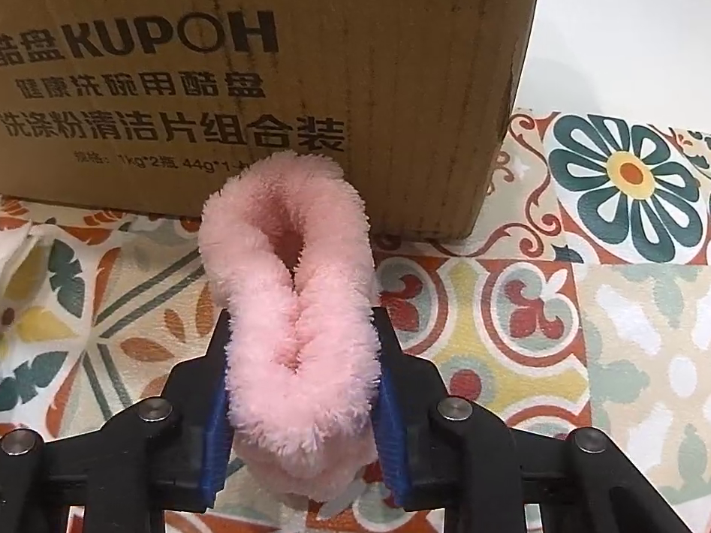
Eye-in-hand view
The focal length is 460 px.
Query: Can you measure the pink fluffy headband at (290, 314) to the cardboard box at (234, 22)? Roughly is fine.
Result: 7 centimeters
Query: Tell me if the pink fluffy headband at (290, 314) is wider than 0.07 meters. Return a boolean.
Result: false
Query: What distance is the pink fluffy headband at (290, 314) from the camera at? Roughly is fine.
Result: 10 centimeters
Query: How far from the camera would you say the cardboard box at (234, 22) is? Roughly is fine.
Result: 10 centimeters
